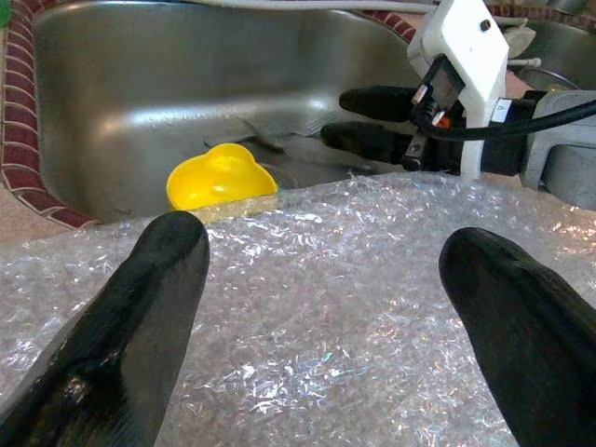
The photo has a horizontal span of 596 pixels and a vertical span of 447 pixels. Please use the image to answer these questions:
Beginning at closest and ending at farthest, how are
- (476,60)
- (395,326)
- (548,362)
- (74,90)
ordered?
(548,362) < (395,326) < (476,60) < (74,90)

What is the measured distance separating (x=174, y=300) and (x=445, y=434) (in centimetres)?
11.5

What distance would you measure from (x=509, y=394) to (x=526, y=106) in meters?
0.185

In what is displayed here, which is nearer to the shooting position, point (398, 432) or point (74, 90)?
point (398, 432)

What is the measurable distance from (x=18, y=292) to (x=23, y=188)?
0.081 m

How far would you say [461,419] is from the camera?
0.456ft

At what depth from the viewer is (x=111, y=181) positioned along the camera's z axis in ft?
1.284

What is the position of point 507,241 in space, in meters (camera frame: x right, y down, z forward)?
(0.050, 0.004, 0.089)

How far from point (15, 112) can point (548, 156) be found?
0.315m

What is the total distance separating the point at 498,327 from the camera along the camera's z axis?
78 mm

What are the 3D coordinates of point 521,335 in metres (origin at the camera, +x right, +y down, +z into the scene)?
(0.042, 0.021, 0.071)

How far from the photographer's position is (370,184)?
0.689 ft

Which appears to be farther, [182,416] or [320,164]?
[320,164]

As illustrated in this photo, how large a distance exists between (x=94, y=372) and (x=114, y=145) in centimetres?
42.1

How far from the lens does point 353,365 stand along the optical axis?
0.144m

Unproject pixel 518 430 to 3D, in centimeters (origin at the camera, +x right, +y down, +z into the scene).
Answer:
(4.2, 4.0, 7.2)

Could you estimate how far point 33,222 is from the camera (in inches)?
7.02

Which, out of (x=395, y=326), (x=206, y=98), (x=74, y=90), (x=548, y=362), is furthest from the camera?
(x=206, y=98)

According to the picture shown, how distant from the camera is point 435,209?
208 mm

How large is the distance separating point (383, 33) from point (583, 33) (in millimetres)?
444

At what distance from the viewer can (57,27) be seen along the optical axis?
1.103 feet

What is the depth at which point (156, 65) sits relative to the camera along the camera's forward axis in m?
0.431

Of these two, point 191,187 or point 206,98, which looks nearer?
point 191,187
